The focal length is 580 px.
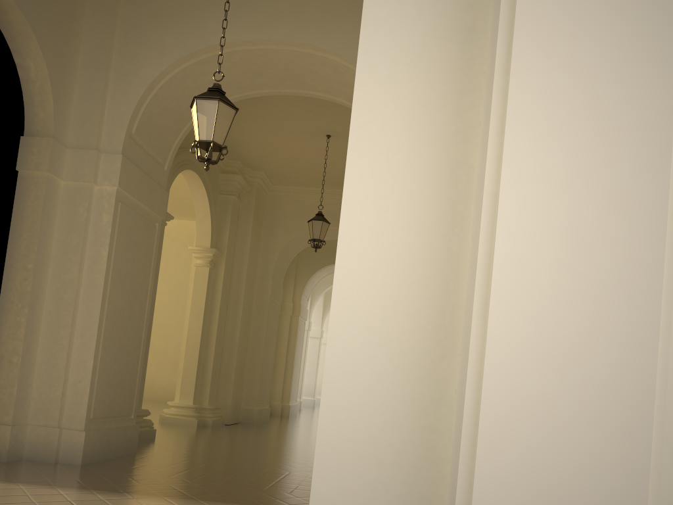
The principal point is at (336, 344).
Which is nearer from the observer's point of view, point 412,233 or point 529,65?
point 529,65

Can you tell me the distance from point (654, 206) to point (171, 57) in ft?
23.7

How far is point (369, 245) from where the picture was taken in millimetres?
2428

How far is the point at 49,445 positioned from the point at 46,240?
2561 mm

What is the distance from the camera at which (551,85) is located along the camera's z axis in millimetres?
1992

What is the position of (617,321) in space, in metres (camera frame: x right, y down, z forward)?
(0.93, -0.07, 1.90)

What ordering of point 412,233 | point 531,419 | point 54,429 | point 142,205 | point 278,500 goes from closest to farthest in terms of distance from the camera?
1. point 531,419
2. point 412,233
3. point 278,500
4. point 54,429
5. point 142,205

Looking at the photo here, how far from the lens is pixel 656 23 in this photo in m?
1.97

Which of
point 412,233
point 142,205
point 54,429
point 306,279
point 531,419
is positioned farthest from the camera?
point 306,279

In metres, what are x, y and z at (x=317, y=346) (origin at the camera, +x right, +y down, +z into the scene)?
(-0.99, 0.13, 29.33)

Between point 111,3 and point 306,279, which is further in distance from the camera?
point 306,279

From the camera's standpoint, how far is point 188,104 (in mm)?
8416

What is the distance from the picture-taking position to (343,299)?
7.95 feet

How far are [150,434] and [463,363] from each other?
9249 millimetres

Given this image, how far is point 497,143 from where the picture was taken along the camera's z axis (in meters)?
2.03

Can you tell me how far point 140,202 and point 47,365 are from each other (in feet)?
8.38

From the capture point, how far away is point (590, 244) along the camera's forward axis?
193cm

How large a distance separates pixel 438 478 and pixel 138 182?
7.01m

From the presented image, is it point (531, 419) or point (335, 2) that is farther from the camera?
point (335, 2)

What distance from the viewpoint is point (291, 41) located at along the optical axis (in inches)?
289

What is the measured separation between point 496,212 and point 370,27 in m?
1.12

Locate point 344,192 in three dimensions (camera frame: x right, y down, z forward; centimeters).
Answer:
(3, -65, 246)

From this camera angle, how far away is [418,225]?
2409 mm
